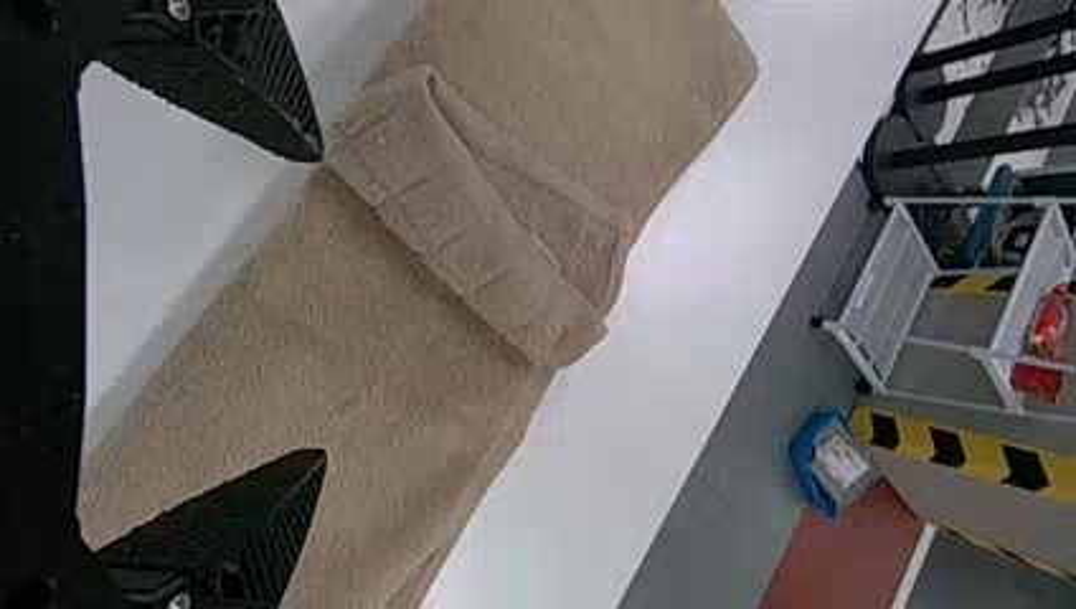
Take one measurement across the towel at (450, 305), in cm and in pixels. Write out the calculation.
Physical size ≈ 15.8 cm
Endpoints: (300, 202), (552, 374)
Size in pixels = √((552 - 300)² + (374 - 202)²) = 305 px
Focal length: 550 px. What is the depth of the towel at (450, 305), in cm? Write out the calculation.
Depth = focal length · physical size / size in pixels = 550 · 15.8 / 305 = 28.5 cm
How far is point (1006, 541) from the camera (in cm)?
194.8
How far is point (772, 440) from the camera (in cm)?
173.9
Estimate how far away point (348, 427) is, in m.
0.26
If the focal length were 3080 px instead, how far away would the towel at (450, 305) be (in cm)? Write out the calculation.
Depth = focal length · physical size / size in pixels = 3080 · 15.8 / 305 = 159.6 cm
